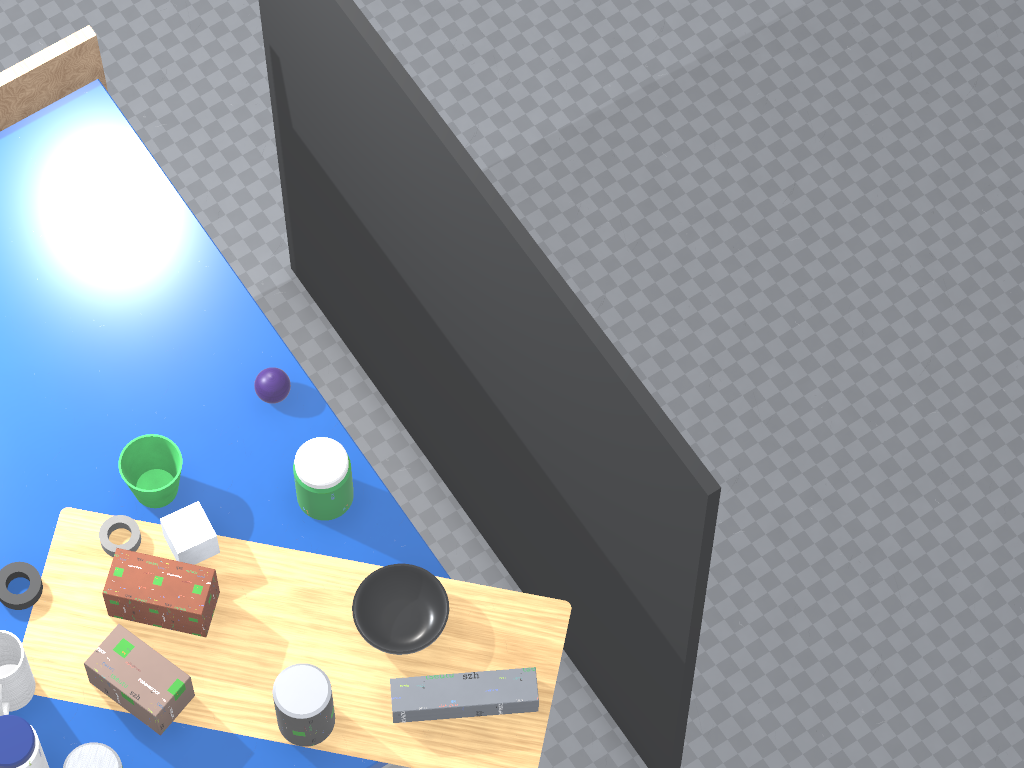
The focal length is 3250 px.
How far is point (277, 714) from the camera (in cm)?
410.9
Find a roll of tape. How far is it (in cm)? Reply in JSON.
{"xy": [28, 594], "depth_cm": 423.4}
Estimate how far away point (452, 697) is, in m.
4.149
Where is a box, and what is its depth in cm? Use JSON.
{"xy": [161, 592], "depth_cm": 417.3}
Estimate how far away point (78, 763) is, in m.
4.035
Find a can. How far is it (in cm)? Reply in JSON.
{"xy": [304, 704], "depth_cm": 407.1}
